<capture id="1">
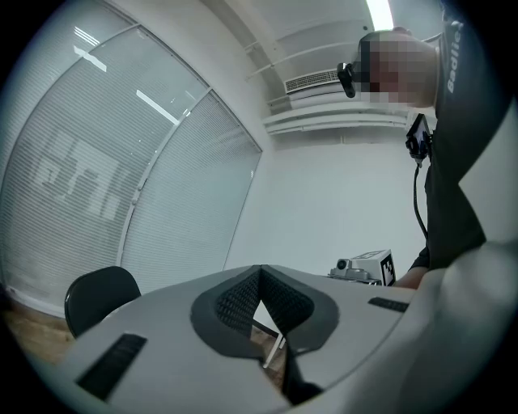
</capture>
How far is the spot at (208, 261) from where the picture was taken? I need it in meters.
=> 1.24 metres
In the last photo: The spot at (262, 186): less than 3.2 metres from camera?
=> yes
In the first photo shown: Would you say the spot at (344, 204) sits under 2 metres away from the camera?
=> yes
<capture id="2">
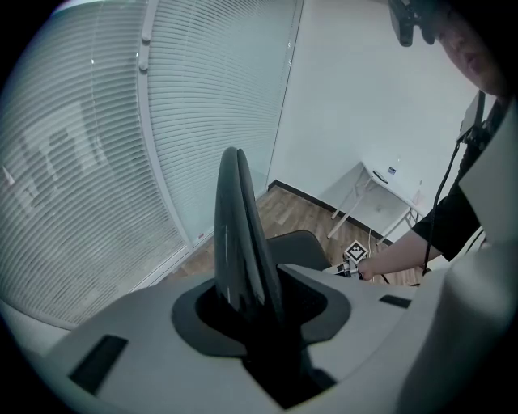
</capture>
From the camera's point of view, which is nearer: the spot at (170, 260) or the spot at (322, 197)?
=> the spot at (170, 260)
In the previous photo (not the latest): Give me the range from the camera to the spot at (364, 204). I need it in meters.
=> 1.10 metres
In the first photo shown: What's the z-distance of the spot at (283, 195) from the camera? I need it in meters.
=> 1.64 metres
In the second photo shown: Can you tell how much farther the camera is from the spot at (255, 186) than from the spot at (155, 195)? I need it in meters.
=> 0.84 metres
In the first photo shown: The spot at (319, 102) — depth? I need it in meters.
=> 1.23 metres
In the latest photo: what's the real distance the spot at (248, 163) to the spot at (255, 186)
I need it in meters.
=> 0.35 metres
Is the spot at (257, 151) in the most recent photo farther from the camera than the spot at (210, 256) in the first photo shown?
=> no
